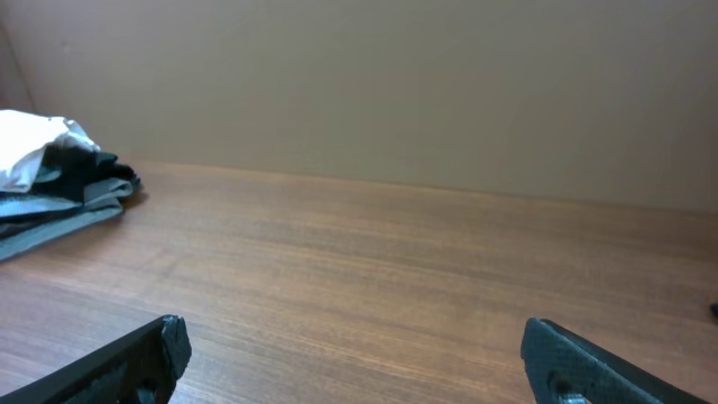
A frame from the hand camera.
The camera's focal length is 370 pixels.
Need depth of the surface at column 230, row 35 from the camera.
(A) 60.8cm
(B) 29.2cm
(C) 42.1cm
(A) 60.8cm
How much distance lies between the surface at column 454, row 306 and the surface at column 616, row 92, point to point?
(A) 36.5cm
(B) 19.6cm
(A) 36.5cm
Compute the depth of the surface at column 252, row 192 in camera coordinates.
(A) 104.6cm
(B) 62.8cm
(B) 62.8cm
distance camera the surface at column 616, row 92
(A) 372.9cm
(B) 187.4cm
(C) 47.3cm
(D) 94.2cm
(C) 47.3cm
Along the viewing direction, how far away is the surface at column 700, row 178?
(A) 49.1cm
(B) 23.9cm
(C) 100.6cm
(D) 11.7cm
(A) 49.1cm
